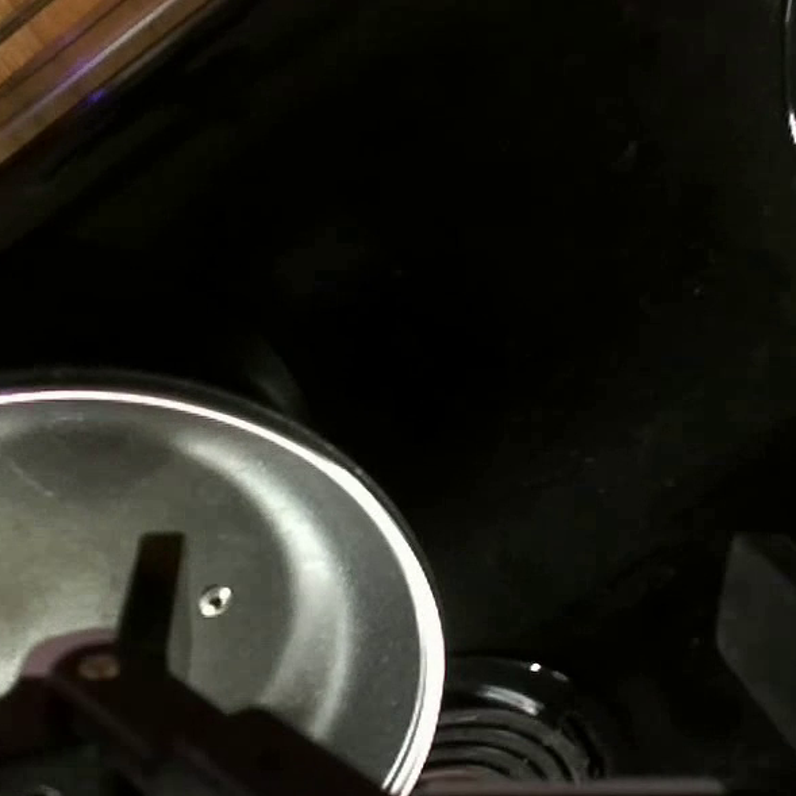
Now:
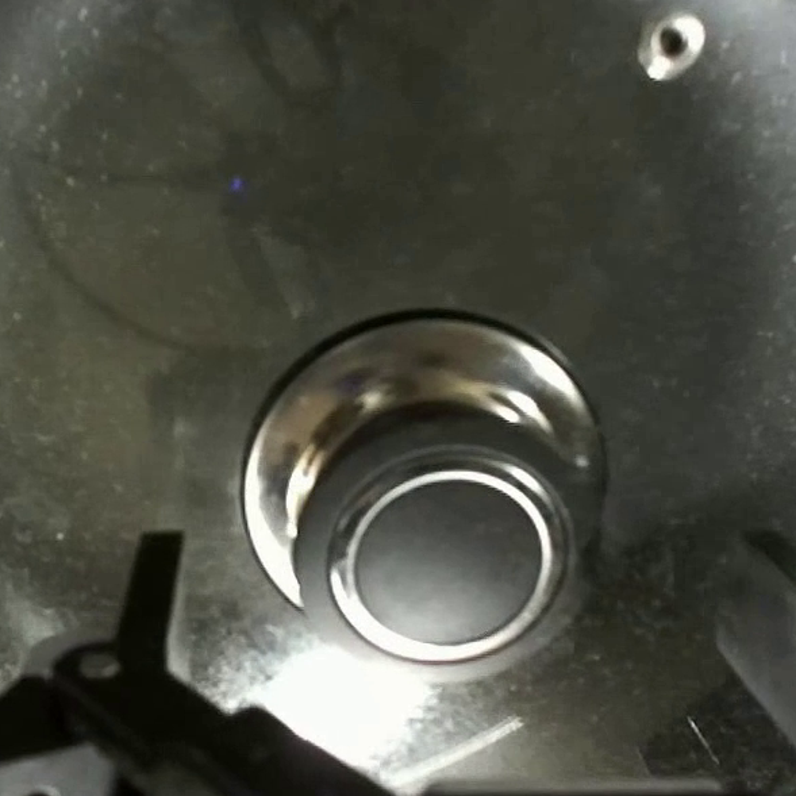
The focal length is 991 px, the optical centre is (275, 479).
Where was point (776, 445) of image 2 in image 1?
hidden
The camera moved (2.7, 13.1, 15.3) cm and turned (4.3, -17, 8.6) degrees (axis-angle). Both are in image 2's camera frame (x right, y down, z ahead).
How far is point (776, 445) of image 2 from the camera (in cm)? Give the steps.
In image 1: hidden, so can't triangulate
Estimated depth ≈ 21.8 cm
